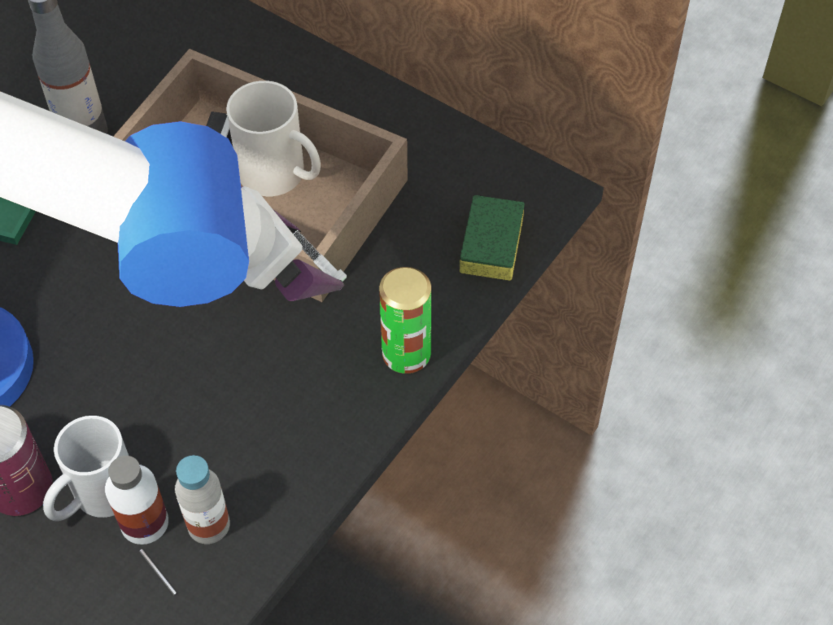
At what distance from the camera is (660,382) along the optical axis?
2409mm

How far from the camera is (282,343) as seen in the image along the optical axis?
60.94 inches

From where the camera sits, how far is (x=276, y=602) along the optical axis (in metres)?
1.407

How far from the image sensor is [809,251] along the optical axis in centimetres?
256.0

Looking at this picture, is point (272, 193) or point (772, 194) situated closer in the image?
point (272, 193)

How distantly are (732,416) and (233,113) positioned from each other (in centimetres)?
114.1

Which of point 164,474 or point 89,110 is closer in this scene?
point 164,474

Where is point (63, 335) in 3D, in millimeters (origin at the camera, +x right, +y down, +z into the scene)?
(-392, 26, 1555)

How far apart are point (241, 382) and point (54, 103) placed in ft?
1.350

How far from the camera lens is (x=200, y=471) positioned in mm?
1325

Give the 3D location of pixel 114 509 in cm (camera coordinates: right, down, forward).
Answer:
(-29.4, 19.1, 136.1)

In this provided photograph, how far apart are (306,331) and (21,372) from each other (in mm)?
308

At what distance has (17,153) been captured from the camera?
1.145 m

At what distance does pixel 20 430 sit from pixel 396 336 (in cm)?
38.8

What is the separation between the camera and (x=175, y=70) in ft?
5.487

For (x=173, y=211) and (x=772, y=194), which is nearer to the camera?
(x=173, y=211)

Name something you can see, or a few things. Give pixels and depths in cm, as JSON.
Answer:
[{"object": "mug", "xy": [272, 150], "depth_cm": 159.0}]

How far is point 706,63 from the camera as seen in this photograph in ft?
9.243
